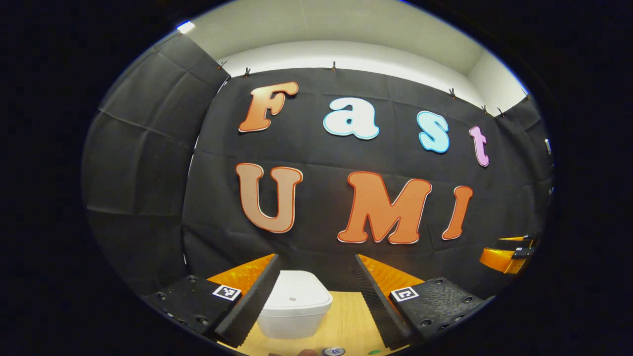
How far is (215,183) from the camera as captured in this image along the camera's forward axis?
668 millimetres

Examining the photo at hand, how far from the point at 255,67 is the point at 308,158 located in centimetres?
91.4

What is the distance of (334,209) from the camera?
1.984 feet

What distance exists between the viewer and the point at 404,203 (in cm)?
56.3

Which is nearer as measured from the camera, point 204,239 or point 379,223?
point 379,223

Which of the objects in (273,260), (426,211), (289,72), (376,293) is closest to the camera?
(376,293)

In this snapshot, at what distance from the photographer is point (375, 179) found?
23.08 inches

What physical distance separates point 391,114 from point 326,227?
63.9 cm

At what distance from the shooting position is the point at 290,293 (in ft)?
1.40

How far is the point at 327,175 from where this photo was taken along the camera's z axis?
0.62 meters

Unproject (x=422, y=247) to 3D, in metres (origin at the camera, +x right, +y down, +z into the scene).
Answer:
(0.493, 0.352, 0.557)

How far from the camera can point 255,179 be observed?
65.2 cm

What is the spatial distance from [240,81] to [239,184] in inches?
31.28

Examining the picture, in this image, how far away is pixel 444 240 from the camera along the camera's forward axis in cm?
53.6

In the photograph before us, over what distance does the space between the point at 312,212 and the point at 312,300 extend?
37.7cm

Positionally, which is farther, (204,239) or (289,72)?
(289,72)

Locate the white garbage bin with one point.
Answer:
(294, 303)

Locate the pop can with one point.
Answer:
(334, 351)

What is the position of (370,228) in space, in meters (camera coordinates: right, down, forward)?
(0.218, 0.216, 0.585)

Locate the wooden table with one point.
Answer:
[345, 324]
